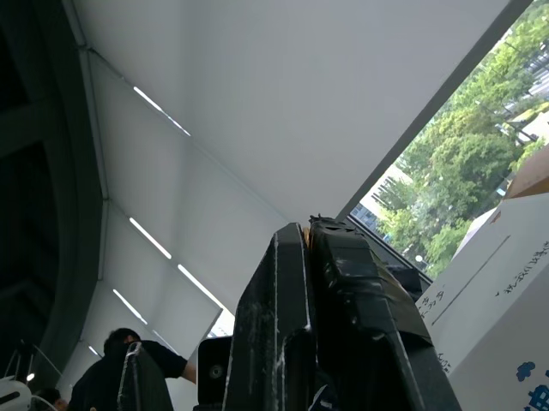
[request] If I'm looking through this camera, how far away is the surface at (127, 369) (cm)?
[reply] Approximately 11.8 cm.
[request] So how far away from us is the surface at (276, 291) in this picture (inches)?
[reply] I'd say 2.4 in.
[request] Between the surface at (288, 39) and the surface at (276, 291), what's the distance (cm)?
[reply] 90.8 cm or so.
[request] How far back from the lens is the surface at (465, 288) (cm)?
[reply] Close to 23.7 cm.
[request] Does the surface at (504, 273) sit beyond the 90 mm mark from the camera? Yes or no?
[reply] Yes.
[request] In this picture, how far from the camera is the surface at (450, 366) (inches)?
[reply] The depth is 7.3 in.
